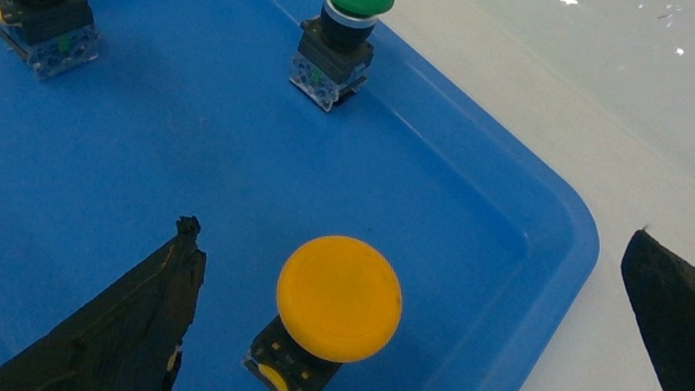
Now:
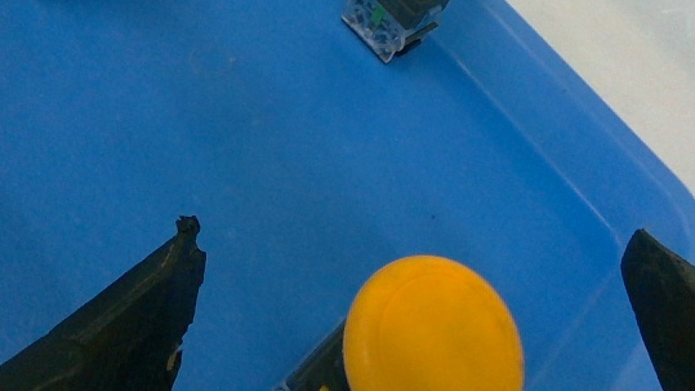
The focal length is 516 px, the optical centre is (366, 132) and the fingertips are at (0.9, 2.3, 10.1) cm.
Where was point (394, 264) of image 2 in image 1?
[310, 242]
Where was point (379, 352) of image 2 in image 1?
[299, 295]
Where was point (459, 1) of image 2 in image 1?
[383, 58]
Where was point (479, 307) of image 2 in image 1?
[369, 265]
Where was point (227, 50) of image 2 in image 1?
[199, 112]
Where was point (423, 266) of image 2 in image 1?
[330, 241]
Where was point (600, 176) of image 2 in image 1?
[506, 187]
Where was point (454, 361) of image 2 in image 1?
[350, 298]
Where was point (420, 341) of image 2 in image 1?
[327, 287]
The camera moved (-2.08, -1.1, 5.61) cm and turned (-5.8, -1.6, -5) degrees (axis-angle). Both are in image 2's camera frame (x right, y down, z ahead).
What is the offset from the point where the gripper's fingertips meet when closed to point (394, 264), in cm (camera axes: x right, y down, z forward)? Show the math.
In image 1: (310, 242)
Lens distortion: small
Corrected for the turn = (310, 242) rotated by (5.8, 1.6, 5) degrees = (318, 184)
Disparity in y = 184 - 264 = -80 px
Pixels from centre = 184 - 132 = 52 px
Depth = (focal length * move down - pixels from centre * move ahead) / disparity = (516 * (-1.1) - 52 * 5.61) / (-80) = (-567.6 - 291.72) / (-80) = -859.32 / (-80) = 10.7 cm
Right of the camera = (x - centre x) * depth / focal length = (394 - 366) * 10.7 / 516 = 0.6 cm
Down from the camera = (y - centre y) * depth / focal length = (264 - 132) * 10.7 / 516 = 2.7 cm
From the fingertips = (right, down, depth) - fingertips = (0.6, 2.7, 10.7) - (0.9, 2.3, 10.1) = (-0.3, 0.4, 0.6) cm
Between the fingers? yes
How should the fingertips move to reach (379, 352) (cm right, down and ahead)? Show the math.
In image 1: (299, 295)
Lens distortion: small
Corrected for the turn = (299, 295) rotated by (5.8, 1.6, 5) degrees = (304, 233)
Disparity in y = 233 - 352 = -119 px
Pixels from centre = 233 - 132 = 101 px
Depth = (focal length * move down - pixels from centre * move ahead) / disparity = (516 * (-1.1) - 101 * 5.61) / (-119) = (-567.6 - 566.61) / (-119) = -1134.21 / (-119) = 9.5 cm
Right of the camera = (x - centre x) * depth / focal length = (379 - 366) * 9.5 / 516 = 0.2 cm
Down from the camera = (y - centre y) * depth / focal length = (352 - 132) * 9.5 / 516 = 4.1 cm
From the fingertips = (right, down, depth) - fingertips = (0.2, 4.1, 9.5) - (0.9, 2.3, 10.1) = (-0.7, 1.8, -0.6) cm
Between the fingers? maybe
